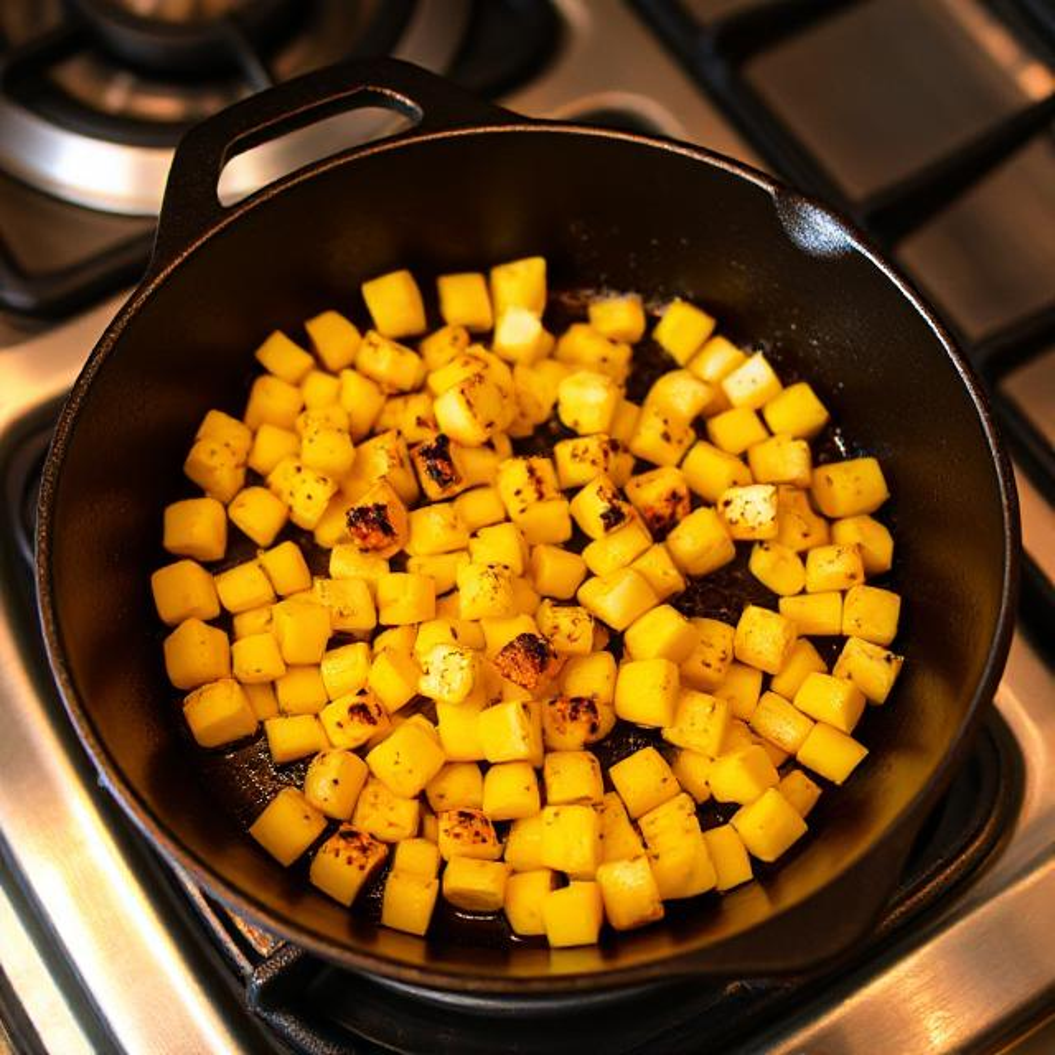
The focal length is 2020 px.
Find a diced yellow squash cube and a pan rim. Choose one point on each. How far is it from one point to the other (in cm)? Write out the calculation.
Diced yellow squash cube: at (346, 862), depth ~ 55.3 cm
Pan rim: at (452, 971), depth ~ 49.0 cm
Gap across the image ~ 3.5 cm
Depth gap = 55.3 - 49.0 = 6.3 cm
Distance = sqrt(gap across the image**2 + depth gap**2) = sqrt(3.5**2 + 6.3**2) = 7.2 cm
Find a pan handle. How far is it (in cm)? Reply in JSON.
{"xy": [289, 117], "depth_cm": 58.1}
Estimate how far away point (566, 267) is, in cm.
65.5
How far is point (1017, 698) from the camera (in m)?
0.59
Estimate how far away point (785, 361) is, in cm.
64.4
